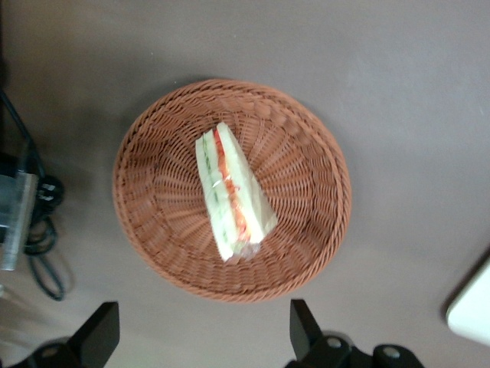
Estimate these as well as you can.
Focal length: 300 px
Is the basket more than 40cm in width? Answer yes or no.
no
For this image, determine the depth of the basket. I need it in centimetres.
37.9cm
